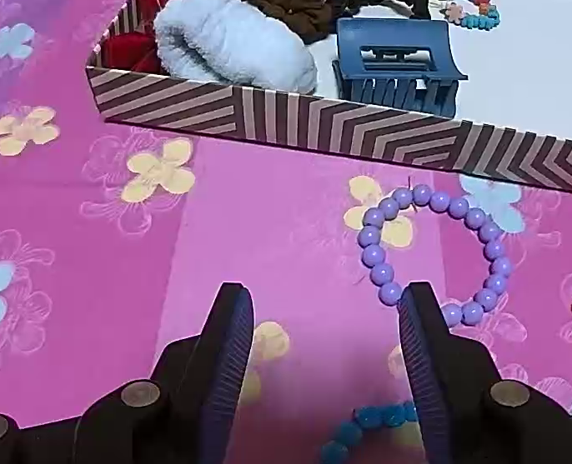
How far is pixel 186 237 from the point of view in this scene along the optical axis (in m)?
0.224

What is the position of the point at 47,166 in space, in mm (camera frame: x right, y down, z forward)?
(-125, -31, 245)

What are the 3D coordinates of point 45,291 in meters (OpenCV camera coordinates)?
(-0.106, 0.029, 0.208)

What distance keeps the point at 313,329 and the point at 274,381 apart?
1.03 inches

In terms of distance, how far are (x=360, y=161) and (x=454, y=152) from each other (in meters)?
0.046

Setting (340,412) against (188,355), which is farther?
(340,412)

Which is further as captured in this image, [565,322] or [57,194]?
[57,194]

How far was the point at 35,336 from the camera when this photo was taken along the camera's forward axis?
19.7cm

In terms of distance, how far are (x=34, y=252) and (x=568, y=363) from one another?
0.240 metres

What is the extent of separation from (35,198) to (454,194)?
0.674ft

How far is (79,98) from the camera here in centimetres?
27.0

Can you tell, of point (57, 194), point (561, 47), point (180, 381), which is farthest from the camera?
point (561, 47)

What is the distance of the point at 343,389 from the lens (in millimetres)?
189

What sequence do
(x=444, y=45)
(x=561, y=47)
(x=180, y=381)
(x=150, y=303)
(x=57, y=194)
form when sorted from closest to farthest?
(x=180, y=381)
(x=150, y=303)
(x=57, y=194)
(x=444, y=45)
(x=561, y=47)

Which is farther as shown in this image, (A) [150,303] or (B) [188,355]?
(A) [150,303]

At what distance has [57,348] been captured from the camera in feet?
0.639

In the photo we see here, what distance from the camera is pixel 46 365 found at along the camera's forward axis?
19.1cm

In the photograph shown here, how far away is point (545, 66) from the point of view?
289mm

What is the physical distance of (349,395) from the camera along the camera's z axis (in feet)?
0.615

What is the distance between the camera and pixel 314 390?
0.619ft

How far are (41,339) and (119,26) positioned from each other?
165 millimetres

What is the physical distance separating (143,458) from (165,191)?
17.8 cm

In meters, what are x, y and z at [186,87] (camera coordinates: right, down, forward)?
(-0.046, -0.065, 0.223)
